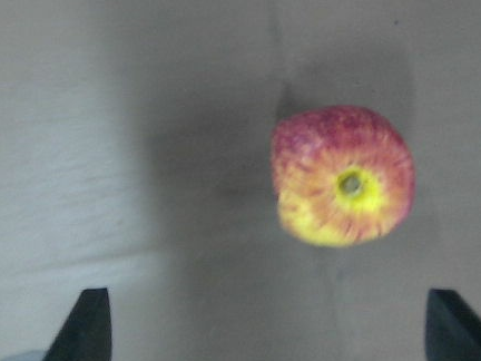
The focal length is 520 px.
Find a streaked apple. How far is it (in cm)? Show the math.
Position in the image: (341, 162)
Endpoints: (274, 187), (412, 163)
Span in pixels = √((412 - 274)² + (187 - 163)²) = 140 px
Actual span ≈ 5.8 cm
Depth = focal length · actual span / span in pixels = 520 · 5.8 / 140 = 21.5 cm
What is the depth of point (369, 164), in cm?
21.0
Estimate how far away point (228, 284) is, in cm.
24.1
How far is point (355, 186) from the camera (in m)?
0.211
